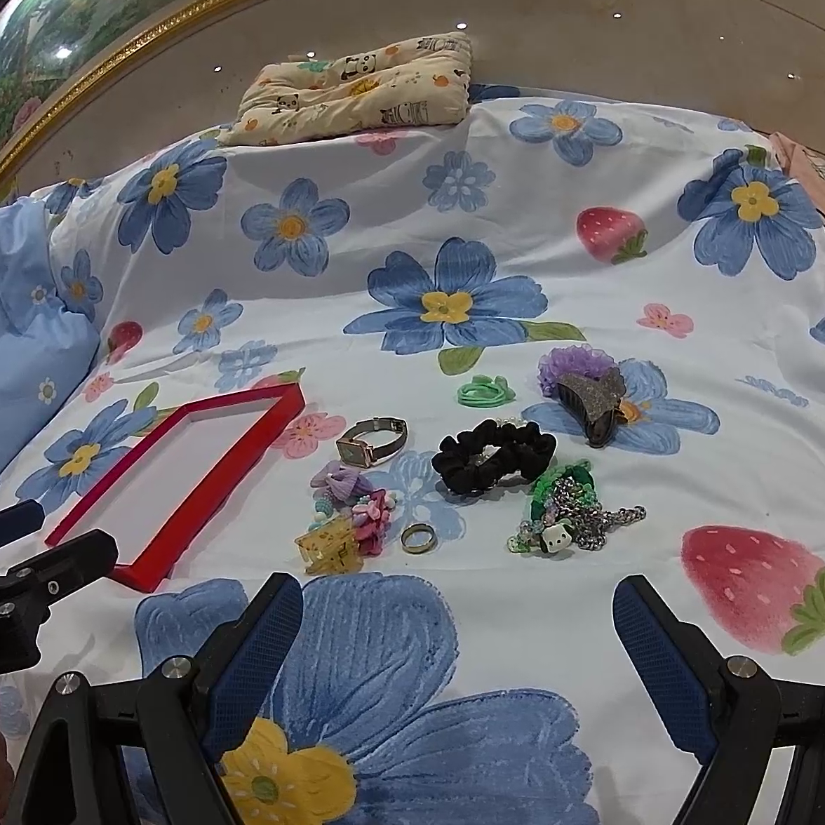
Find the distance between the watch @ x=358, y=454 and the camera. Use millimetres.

362 millimetres

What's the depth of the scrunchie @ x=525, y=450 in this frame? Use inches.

12.3 inches

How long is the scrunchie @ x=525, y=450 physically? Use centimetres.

9.2 centimetres

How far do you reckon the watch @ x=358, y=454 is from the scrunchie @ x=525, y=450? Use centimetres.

14.2 centimetres

